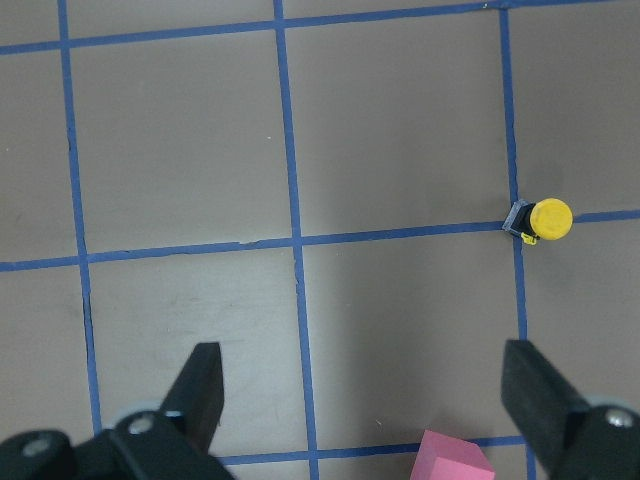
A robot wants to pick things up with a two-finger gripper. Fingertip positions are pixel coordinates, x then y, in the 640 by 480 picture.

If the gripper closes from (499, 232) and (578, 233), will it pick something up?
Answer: Yes

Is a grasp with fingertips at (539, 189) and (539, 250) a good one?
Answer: Yes

